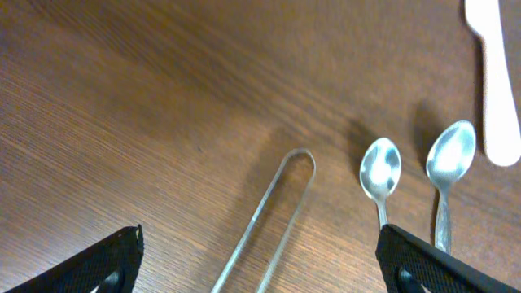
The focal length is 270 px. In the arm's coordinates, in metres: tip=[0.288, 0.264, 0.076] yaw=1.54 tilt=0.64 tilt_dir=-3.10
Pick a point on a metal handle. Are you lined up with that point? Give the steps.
Metal handle: at (442, 230)
Spot straight below the gripper: (267, 219)
Gap right in the image ≈ 0.118 m
Gap up in the image ≈ -0.006 m
Image right, in the arm's axes = (cos(yaw), sin(yaw)) = (cos(1.54), sin(1.54)) = (0.031, 1.000)
Image up, in the arm's axes = (-sin(yaw), cos(yaw)) = (-1.000, 0.031)
Move = gap right · image right + gap up · image up = 0.118 · (0.031, 1.000) + (-0.006) · (-1.000, 0.031) = (0.010, 0.118) m
New position = tip + move = (0.288, 0.264) + (0.010, 0.118) = (0.298, 0.382) m
Distance to move = √(0.010² + 0.118²) = 0.118 m
Lined up (within 0.02 m)? 0.118 ≥ 0.02, so no
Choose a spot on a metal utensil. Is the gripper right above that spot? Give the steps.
Metal utensil: at (301, 150)
Spot straight below the gripper: (267, 219)
Gap right in the image ≈ 0.025 m
Gap up in the image ≈ 0.048 m
Image right, in the arm's axes = (cos(yaw), sin(yaw)) = (cos(1.54), sin(1.54)) = (0.031, 1.000)
Image up, in the arm's axes = (-sin(yaw), cos(yaw)) = (-1.000, 0.031)
Move = gap right · image right + gap up · image up = 0.025 · (0.031, 1.000) + 0.048 · (-1.000, 0.031) = (-0.047, 0.026) m
New position = tip + move = (0.288, 0.264) + (-0.047, 0.026) = (0.241, 0.290) m
Distance to move = √((-0.047)² + 0.026²) = 0.054 m
Lined up (within 0.02 m)? 0.054 ≥ 0.02, so no
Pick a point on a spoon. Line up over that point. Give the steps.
Spoon: at (380, 167)
Spot straight below the gripper: (267, 219)
Gap right in the image ≈ 0.074 m
Gap up in the image ≈ 0.035 m
Image right, in the arm's axes = (cos(yaw), sin(yaw)) = (cos(1.54), sin(1.54)) = (0.031, 1.000)
Image up, in the arm's axes = (-sin(yaw), cos(yaw)) = (-1.000, 0.031)
Move = gap right · image right + gap up · image up = 0.074 · (0.031, 1.000) + 0.035 · (-1.000, 0.031) = (-0.033, 0.075) m
New position = tip + move = (0.288, 0.264) + (-0.033, 0.075) = (0.255, 0.339) m
Distance to move = √((-0.033)² + 0.075²) = 0.082 m
Lined up before moving (within 0.02 m)? 0.082 ≥ 0.02, so no
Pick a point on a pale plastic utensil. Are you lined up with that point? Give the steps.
Pale plastic utensil: at (501, 134)
Spot straight below the gripper: (267, 219)
Gap right in the image ≈ 0.159 m
Gap up in the image ≈ 0.058 m
Image right, in the arm's axes = (cos(yaw), sin(yaw)) = (cos(1.54), sin(1.54)) = (0.031, 1.000)
Image up, in the arm's axes = (-sin(yaw), cos(yaw)) = (-1.000, 0.031)
Move = gap right · image right + gap up · image up = 0.159 · (0.031, 1.000) + 0.058 · (-1.000, 0.031) = (-0.053, 0.161) m
New position = tip + move = (0.288, 0.264) + (-0.053, 0.161) = (0.235, 0.425) m
Distance to move = √((-0.053)² + 0.161²) = 0.169 m
Lined up (within 0.02 m)? 0.169 ≥ 0.02, so no
